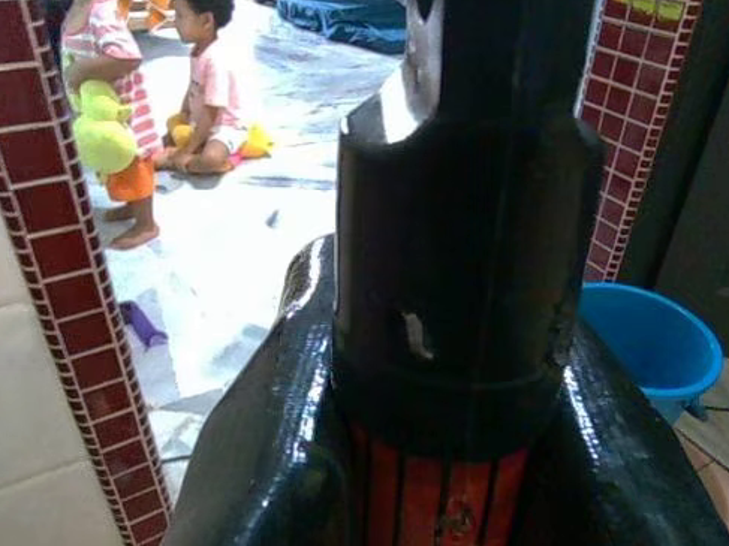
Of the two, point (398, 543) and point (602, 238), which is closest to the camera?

Weighing point (398, 543) against point (602, 238) for camera distance, the nearer is point (398, 543).

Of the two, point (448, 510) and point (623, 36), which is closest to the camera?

Weighing point (448, 510) against point (623, 36) for camera distance, the nearer is point (448, 510).

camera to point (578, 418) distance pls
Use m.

The depth at point (578, 418) is 0.061 m.

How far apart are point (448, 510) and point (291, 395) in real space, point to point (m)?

Going straight from point (448, 510) to point (291, 395) covers 0.020 m.

